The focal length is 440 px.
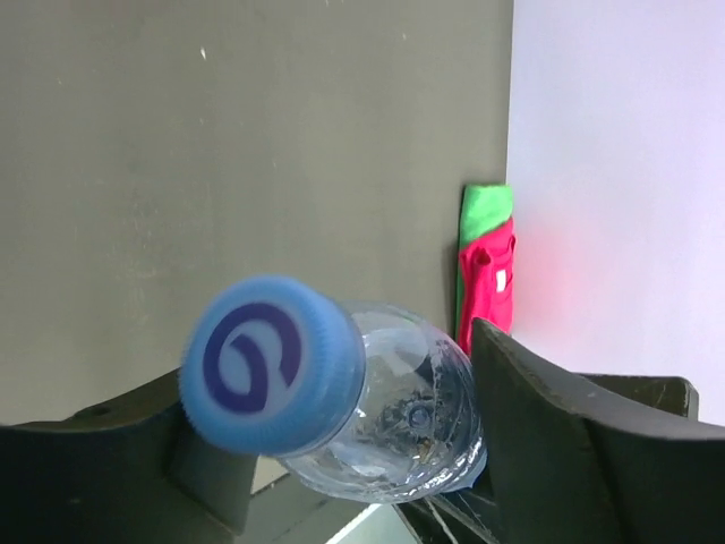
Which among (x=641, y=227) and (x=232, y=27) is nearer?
(x=232, y=27)

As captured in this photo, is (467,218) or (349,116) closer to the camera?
(349,116)

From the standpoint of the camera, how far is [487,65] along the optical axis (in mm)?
698

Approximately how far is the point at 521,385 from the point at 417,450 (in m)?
0.043

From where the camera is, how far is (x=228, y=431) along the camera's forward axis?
7.7cm

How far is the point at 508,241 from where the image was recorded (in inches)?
30.06

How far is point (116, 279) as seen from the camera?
31.4cm

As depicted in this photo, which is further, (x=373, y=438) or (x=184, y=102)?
(x=184, y=102)

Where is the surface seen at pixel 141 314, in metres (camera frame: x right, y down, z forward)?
(-0.171, 0.031, 0.330)

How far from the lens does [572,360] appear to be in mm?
812

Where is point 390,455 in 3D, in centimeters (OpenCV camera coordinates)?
(0.6, 4.9, 11.9)

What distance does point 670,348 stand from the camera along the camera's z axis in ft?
2.292

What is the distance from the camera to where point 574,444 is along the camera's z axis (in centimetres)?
6.8

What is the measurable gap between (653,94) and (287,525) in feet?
2.552

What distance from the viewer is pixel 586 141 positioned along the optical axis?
73.5cm

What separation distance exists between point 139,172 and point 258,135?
4.38 inches

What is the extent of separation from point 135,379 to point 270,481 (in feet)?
0.625
